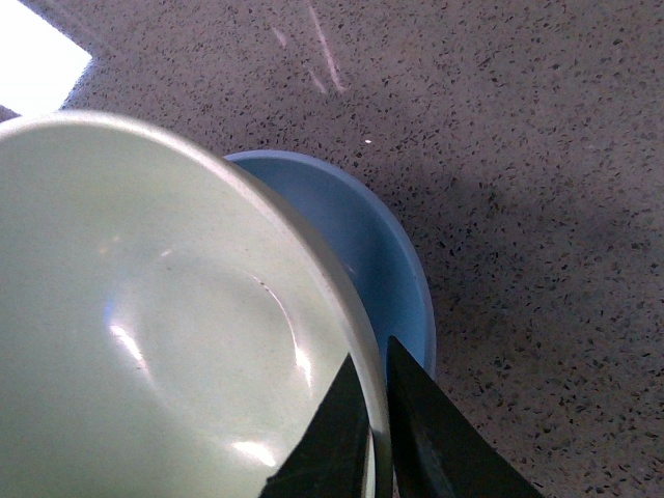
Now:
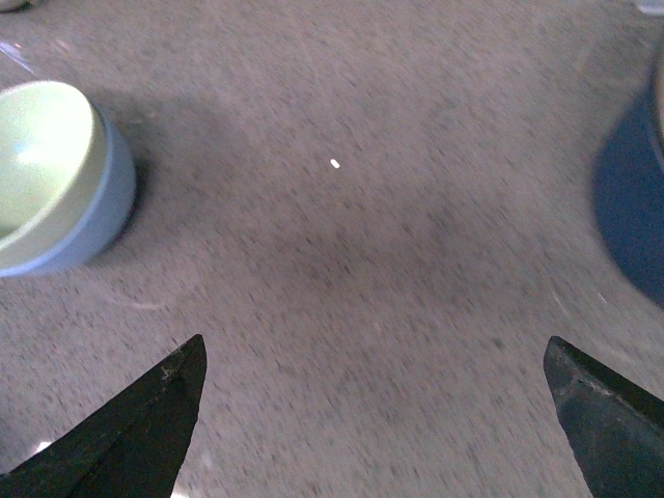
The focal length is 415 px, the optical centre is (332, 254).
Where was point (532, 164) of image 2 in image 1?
out of view
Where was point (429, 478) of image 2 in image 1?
out of view
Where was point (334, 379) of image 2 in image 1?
out of view
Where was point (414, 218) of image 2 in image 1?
out of view
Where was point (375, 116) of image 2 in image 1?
out of view
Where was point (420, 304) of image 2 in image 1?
out of view
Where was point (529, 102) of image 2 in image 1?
out of view
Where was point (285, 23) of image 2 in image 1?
out of view
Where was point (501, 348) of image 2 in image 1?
out of view
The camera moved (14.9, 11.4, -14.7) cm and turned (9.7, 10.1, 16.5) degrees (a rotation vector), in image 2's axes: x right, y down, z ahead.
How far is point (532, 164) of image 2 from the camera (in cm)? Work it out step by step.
Match in image 1: out of view, so can't triangulate
Depth by eye ≈ 25.7 cm
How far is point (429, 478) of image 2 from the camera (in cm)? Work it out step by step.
Match in image 1: out of view, so can't triangulate
Depth by eye ≈ 22.2 cm
